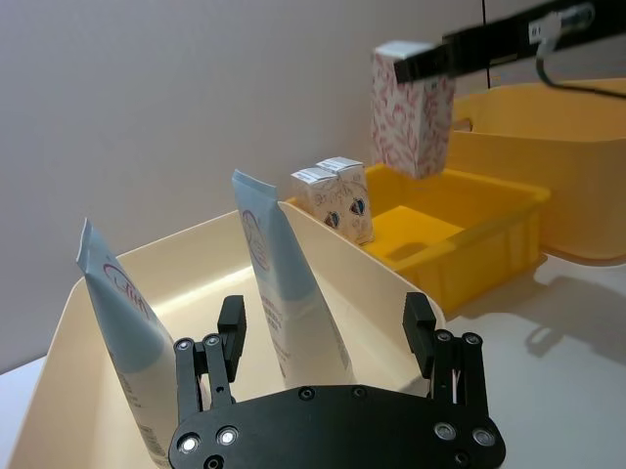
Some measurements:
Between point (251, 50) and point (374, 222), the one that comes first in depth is point (251, 50).
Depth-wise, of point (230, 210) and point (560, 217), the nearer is point (560, 217).
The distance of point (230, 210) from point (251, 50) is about 18.8 centimeters.
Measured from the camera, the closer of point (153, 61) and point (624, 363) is point (624, 363).
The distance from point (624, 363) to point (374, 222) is 32.0 centimeters.
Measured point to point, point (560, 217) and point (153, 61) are 42.9 centimeters apart.
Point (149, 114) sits 41.3 centimeters from the camera.
